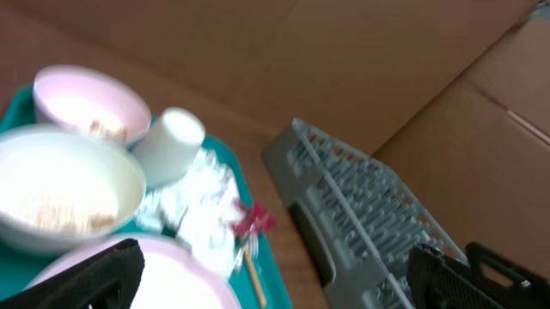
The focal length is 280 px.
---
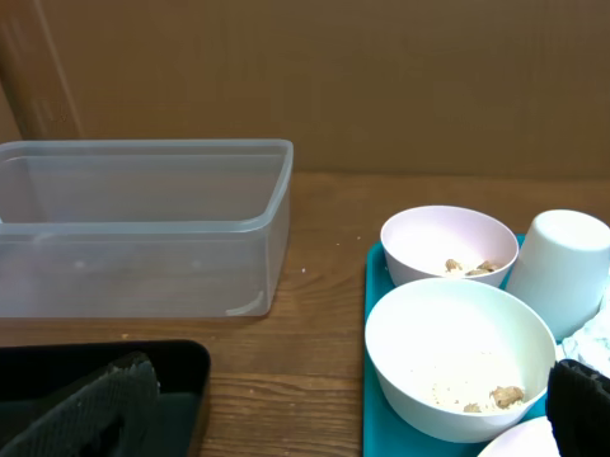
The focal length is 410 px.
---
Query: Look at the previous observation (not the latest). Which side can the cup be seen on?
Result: left
